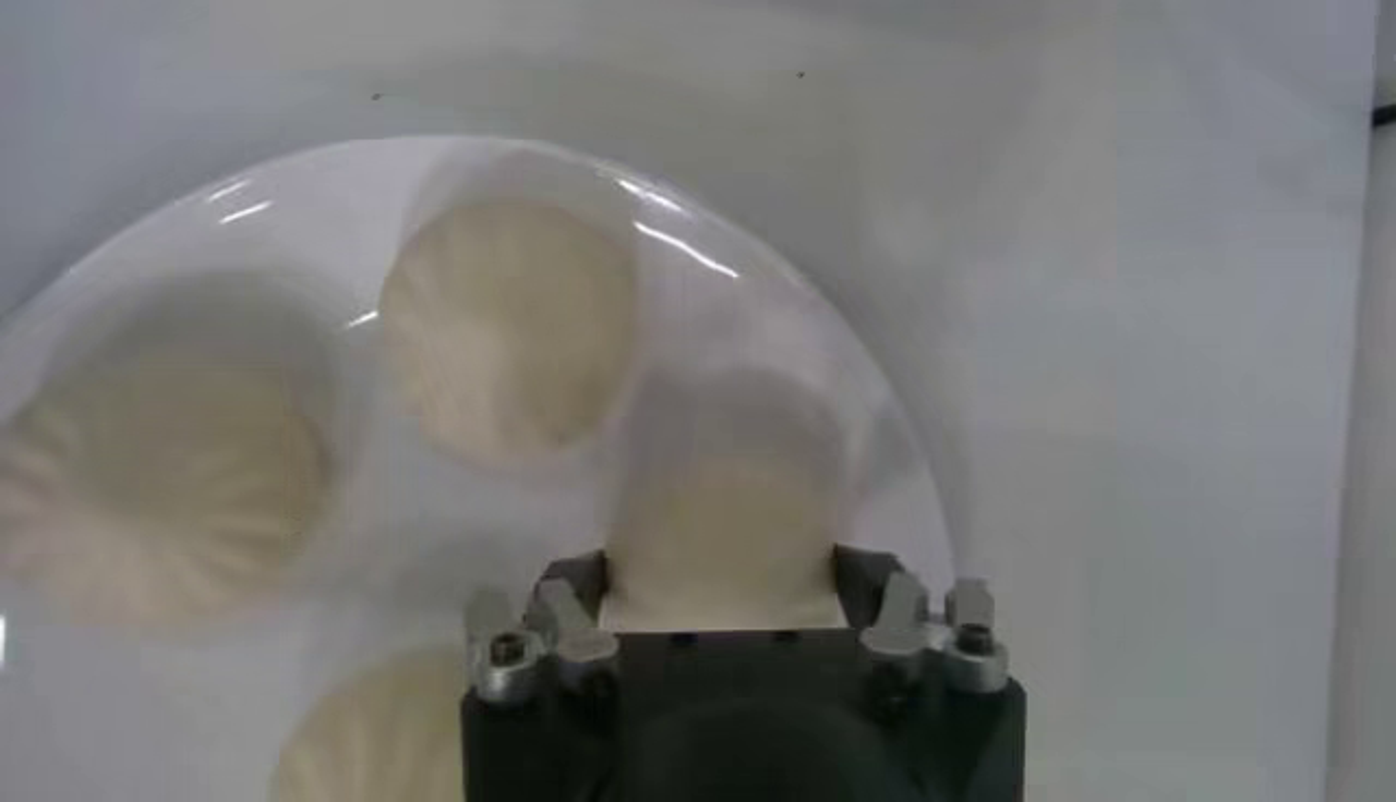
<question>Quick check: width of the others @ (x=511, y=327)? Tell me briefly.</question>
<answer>The others @ (x=511, y=327): about 3.0 in.</answer>
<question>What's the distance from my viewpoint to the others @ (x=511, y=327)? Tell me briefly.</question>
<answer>Depth: 8.5 in.</answer>
